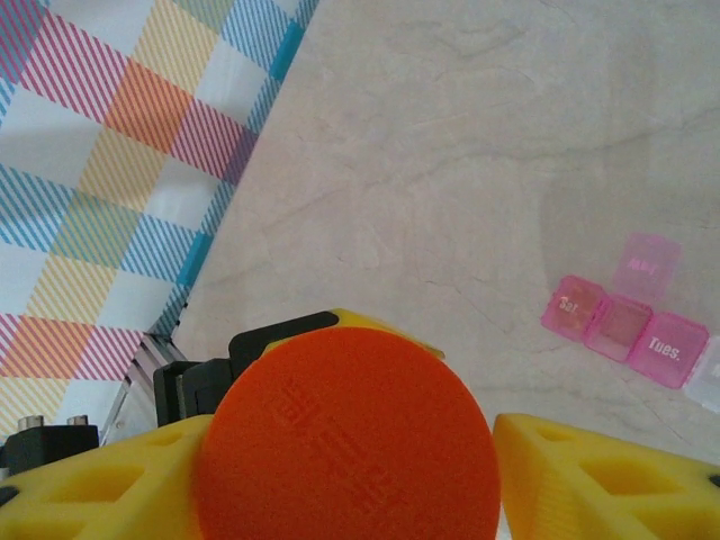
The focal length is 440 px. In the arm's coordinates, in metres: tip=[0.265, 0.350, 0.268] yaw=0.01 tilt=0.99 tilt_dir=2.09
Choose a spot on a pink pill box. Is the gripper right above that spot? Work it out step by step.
Pink pill box: pixel (666, 353)
Going straight down, the gripper lands at: (361, 438)
Gap right in the picture ≈ 0.049 m
Gap up in the picture ≈ 0.043 m
Picture right, in the arm's axes = (cos(yaw), sin(yaw)) = (cos(0.01), sin(0.01)) = (1.000, 0.010)
Picture up, in the arm's axes = (-sin(yaw), cos(yaw)) = (-0.010, 1.000)
Move = gap right × picture right + gap up × picture up = 0.049 × (1.000, 0.010) + 0.043 × (-0.010, 1.000) = (0.049, 0.043) m
New position = tip + move = (0.265, 0.350) + (0.049, 0.043) = (0.314, 0.393) m
Distance to move = √(0.049² + 0.043²) = 0.065 m
Lined up (within 0.02 m)? 0.065 ≥ 0.02, so no
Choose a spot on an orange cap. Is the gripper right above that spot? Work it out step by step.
Orange cap: pixel (349, 435)
Going straight down, the gripper lands at: (361, 438)
Gap right in the picture ≈ 0.009 m (measured in the arm's xy plane; from this camera angle, the point appears left of the landing spot)
Gap up in the picture ≈ 0.000 m
Picture right, in the arm's axes = (cos(yaw), sin(yaw)) = (cos(0.01), sin(0.01)) = (1.000, 0.010)
Picture up, in the arm's axes = (-sin(yaw), cos(yaw)) = (-0.010, 1.000)
Move = gap right × picture right + gap up × picture up = 0.009 × (1.000, 0.010) + 0.000 × (-0.010, 1.000) = (0.009, 0.000) m
New position = tip + move = (0.265, 0.350) + (0.009, 0.000) = (0.274, 0.350) m
Distance to move = √(0.009² + 0.000²) = 0.009 m
Lined up (within 0.02 m)? 0.009 < 0.02, so yes
